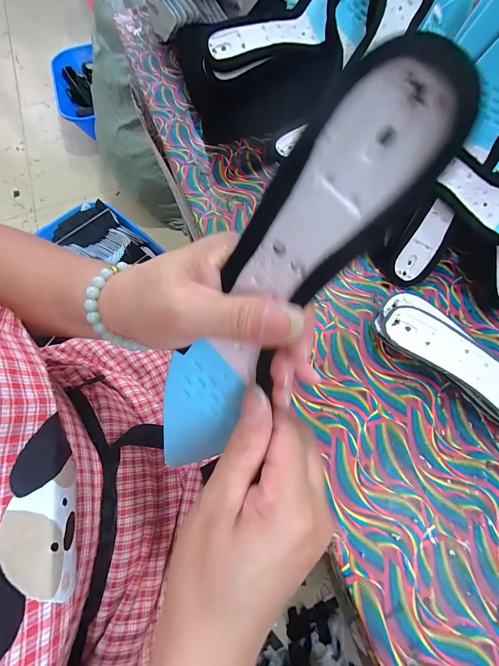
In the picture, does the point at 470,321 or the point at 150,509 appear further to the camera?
the point at 470,321

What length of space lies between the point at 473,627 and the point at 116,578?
292mm

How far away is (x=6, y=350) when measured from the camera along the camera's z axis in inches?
7.08

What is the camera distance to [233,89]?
0.344 meters

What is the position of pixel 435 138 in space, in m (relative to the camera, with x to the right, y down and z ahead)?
(0.058, -0.060, 0.087)

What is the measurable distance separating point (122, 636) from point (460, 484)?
32.3cm

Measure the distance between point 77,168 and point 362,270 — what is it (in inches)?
66.01

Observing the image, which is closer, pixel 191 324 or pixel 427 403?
pixel 191 324

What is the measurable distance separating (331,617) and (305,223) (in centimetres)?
102.0

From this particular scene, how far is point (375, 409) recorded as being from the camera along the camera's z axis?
0.277 m

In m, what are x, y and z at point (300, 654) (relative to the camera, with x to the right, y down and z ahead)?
(0.130, 0.819, 0.717)

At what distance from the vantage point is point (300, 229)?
117 mm

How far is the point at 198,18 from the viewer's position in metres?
0.486

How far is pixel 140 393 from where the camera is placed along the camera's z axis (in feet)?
1.136

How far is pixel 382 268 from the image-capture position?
331 mm

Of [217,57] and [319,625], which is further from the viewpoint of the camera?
[319,625]

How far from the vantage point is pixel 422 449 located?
26.3cm

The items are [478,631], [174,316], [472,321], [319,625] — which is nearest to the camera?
[174,316]

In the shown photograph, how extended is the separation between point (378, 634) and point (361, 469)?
0.114 metres

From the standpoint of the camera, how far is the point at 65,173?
1453mm

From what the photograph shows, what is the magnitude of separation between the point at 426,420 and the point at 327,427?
9.5 cm

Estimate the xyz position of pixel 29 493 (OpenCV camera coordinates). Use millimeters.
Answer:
(-123, 90, 157)

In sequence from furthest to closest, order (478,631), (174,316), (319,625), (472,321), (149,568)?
(319,625) → (472,321) → (149,568) → (478,631) → (174,316)
